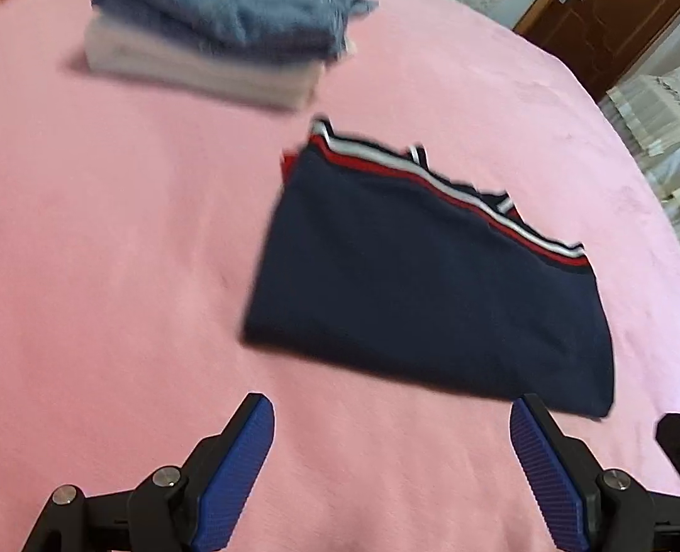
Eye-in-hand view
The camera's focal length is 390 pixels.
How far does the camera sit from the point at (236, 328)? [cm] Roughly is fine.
21

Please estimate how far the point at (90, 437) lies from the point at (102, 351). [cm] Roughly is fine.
4

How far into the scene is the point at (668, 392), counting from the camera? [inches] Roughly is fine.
13

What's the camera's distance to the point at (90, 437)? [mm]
145

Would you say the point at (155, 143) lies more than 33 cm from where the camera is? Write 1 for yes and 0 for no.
0

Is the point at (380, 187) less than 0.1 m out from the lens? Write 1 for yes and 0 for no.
0

